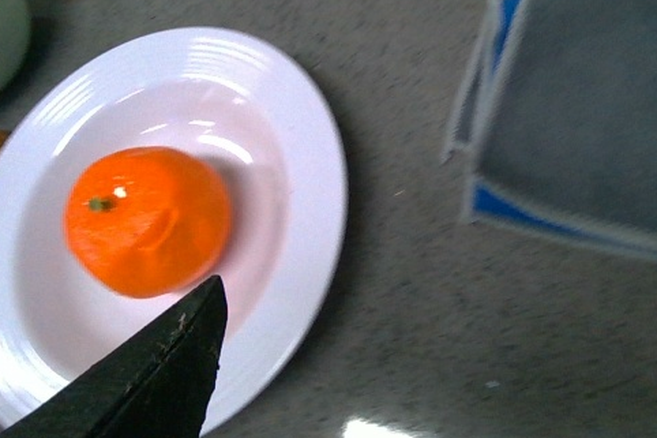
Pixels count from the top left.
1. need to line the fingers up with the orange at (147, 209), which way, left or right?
I'd say left.
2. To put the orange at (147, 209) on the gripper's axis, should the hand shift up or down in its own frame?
The gripper should go down.
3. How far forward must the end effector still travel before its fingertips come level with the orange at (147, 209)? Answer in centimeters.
Still 13 centimeters.
